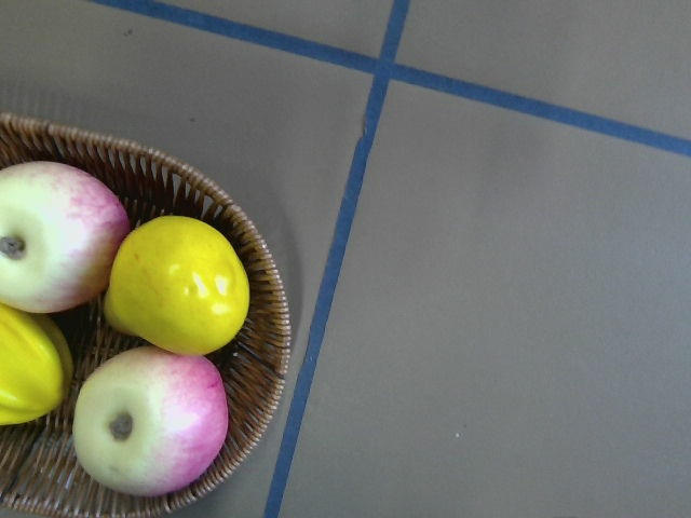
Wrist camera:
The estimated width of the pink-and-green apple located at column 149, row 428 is 7.9 centimeters.
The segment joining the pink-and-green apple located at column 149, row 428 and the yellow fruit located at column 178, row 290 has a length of 7.2 centimeters.
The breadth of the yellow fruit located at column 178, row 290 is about 7.2 centimeters.
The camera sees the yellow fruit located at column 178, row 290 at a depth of 24.5 centimeters.
